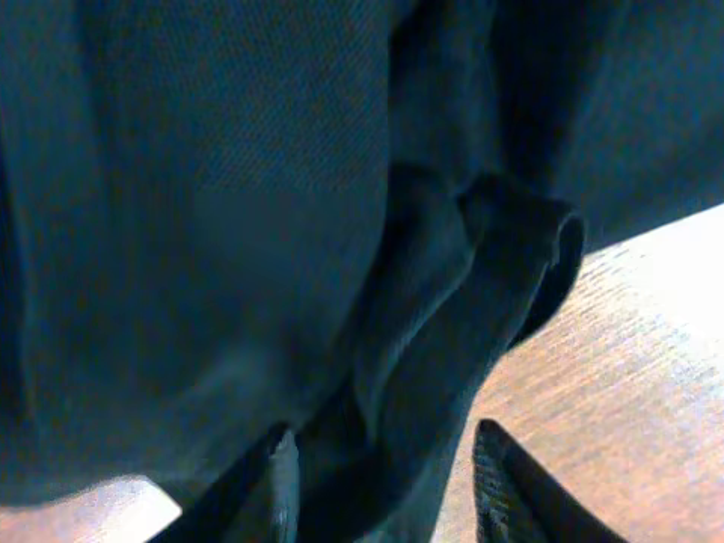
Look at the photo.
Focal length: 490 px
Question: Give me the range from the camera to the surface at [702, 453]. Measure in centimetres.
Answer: Depth: 17.4 cm.

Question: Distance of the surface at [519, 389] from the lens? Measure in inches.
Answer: About 6.4 in from the camera.

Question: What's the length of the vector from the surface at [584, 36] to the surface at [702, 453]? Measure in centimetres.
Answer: They're about 15.6 cm apart.

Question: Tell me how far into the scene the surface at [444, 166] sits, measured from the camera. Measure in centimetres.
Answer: The depth is 12.1 cm.

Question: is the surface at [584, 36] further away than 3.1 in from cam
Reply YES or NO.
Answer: YES.

